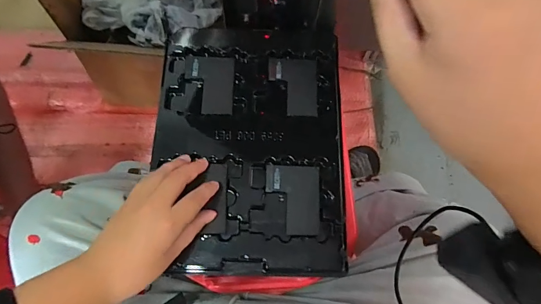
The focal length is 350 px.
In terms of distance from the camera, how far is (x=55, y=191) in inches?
18.94

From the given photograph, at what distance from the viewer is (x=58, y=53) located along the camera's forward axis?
1.156 metres

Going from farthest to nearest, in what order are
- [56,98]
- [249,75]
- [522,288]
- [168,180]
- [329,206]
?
[56,98] → [249,75] → [329,206] → [168,180] → [522,288]

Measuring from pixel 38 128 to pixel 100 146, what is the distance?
0.228 meters

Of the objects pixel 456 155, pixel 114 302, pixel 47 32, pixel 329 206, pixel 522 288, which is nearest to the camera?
pixel 456 155

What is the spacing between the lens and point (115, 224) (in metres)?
0.313

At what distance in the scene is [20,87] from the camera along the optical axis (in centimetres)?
105.9

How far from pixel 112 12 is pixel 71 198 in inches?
22.29

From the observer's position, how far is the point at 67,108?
1068 millimetres

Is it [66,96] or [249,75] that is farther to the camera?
[66,96]

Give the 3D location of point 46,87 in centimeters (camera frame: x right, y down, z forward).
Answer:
(-67.9, -19.4, 105.8)

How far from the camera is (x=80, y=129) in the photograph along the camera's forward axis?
3.514ft

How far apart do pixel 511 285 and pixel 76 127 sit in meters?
1.153

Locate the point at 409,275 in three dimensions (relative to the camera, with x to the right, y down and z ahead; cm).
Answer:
(17.3, 15.3, 43.5)

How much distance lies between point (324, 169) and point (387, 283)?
0.558ft

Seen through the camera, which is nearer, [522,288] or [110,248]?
[522,288]

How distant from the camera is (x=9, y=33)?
1316 mm

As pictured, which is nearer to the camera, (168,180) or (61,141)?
(168,180)

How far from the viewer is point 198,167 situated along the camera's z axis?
369 mm

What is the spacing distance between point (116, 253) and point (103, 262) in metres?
0.013

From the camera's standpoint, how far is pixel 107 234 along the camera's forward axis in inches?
12.15

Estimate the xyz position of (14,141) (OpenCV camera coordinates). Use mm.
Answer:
(-494, -20, 675)

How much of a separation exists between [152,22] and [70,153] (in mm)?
529
